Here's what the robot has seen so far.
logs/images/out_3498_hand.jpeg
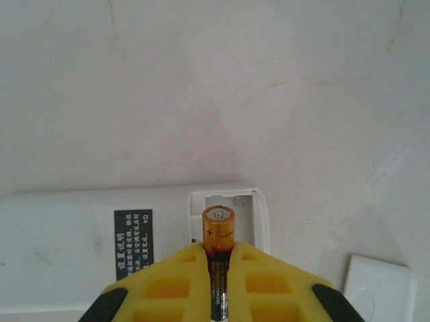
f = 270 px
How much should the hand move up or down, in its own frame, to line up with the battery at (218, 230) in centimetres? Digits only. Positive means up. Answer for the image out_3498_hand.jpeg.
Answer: +1.7
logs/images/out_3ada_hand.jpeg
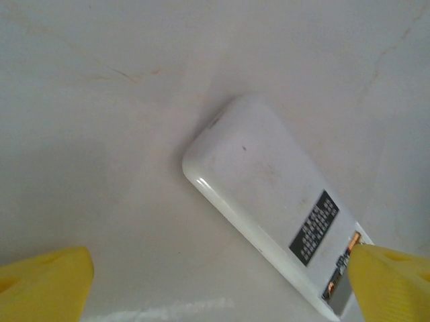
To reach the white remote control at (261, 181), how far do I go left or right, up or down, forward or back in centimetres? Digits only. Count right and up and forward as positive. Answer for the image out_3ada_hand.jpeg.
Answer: (+1.9, +1.3, +3.2)
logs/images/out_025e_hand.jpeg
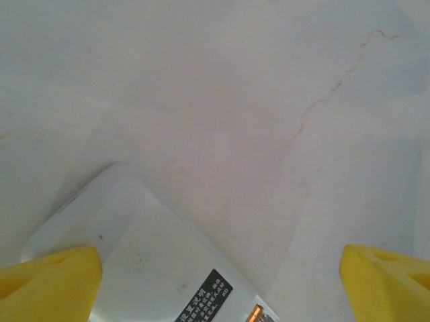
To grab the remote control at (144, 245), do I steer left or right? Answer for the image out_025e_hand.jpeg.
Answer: left
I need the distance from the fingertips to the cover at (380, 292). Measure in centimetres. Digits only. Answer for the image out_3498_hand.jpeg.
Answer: 9.5
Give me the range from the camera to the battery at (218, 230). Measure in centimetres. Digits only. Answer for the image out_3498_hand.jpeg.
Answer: 8.1
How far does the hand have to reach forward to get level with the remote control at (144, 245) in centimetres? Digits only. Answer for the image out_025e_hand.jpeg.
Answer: 1.0
